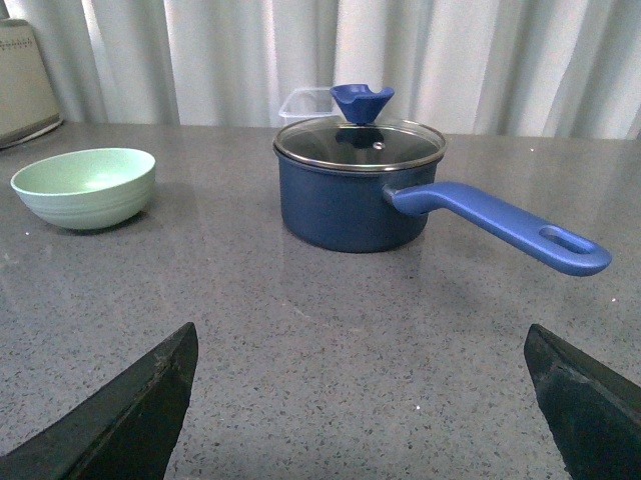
> Tell me if the surface at (242, 28) is farther away than the surface at (181, 186).
Options: Yes | No
Yes
> Depth estimate for the surface at (50, 230), please.
Options: 0.209 m | 0.423 m | 1.746 m | 0.860 m
0.423 m
> Camera distance of the surface at (462, 408)?
Options: 0.359 m | 0.237 m
0.237 m
> Figure out whether the surface at (157, 181) or the surface at (467, 333) is nearer the camera.
Options: the surface at (157, 181) | the surface at (467, 333)
the surface at (467, 333)
> How far apart, point to point, are the surface at (462, 408) and the surface at (467, 333)?
Options: 0.068 m | 0.109 m
0.068 m
